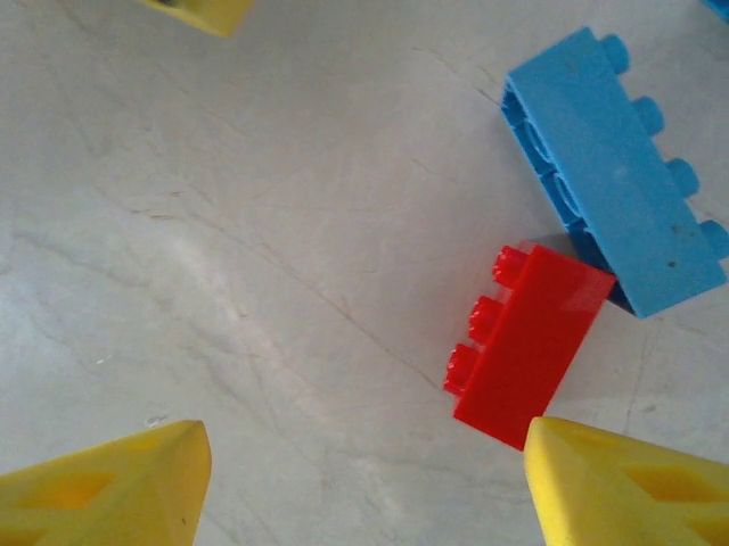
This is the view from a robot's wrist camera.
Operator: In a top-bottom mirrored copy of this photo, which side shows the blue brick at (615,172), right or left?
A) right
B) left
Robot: A
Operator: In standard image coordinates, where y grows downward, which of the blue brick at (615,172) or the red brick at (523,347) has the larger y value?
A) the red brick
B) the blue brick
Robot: A
